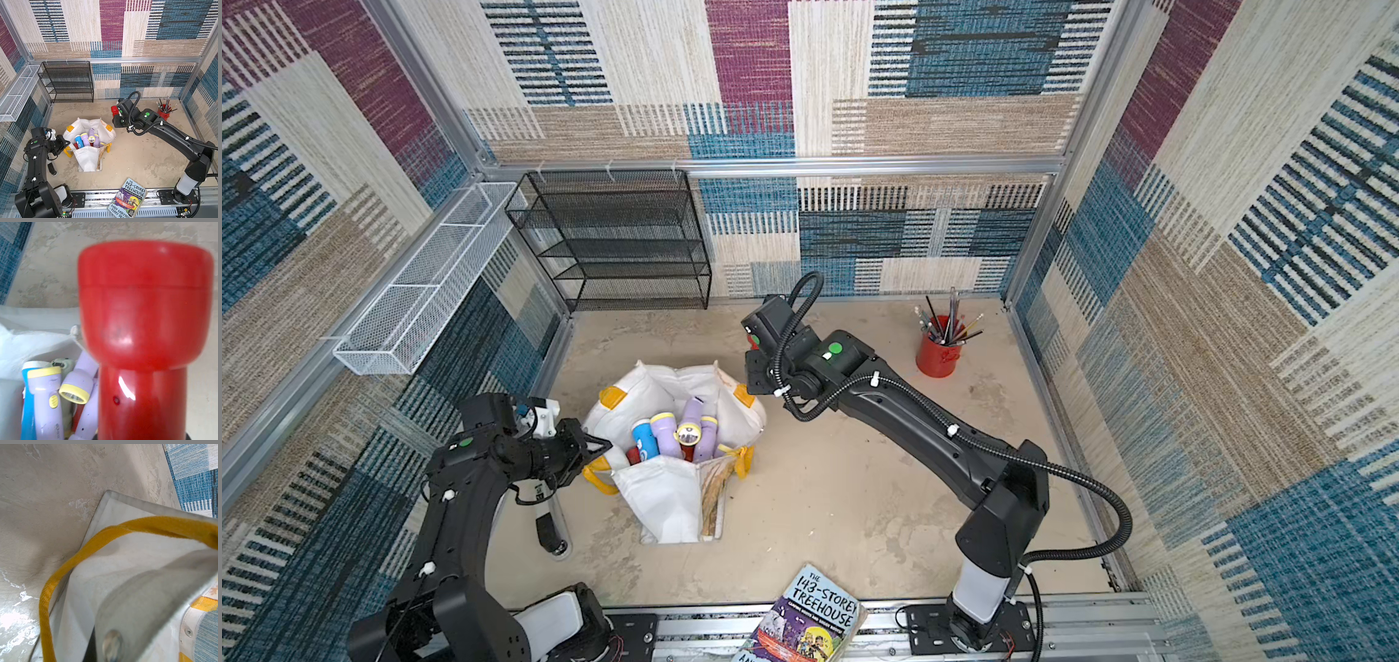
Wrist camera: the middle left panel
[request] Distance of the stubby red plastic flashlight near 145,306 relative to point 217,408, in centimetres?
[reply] Roughly 30.2 centimetres.
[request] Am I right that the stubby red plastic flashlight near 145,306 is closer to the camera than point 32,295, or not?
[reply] Yep.
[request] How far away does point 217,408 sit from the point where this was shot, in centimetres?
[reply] Roughly 27.6 centimetres.
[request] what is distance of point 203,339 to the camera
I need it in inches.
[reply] Roughly 2.6 inches.
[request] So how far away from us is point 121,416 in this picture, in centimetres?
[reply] Roughly 6.8 centimetres.
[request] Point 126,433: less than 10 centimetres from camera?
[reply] Yep.
